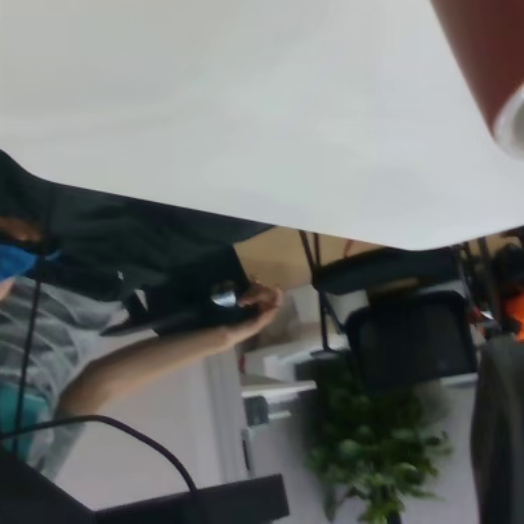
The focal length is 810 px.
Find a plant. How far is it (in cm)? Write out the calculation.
Pixel: (371, 454)
Edges: (311, 436), (449, 451)
Size in the image = √((449 - 311)² + (451 - 436)²) = 139 px
True size ≈ 52.8 cm
Depth = focal length × true size / size in the image = 810 × 52.8 / 139 = 307.7 cm
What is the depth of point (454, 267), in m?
2.232
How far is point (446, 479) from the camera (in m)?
3.096
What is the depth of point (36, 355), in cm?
104.5
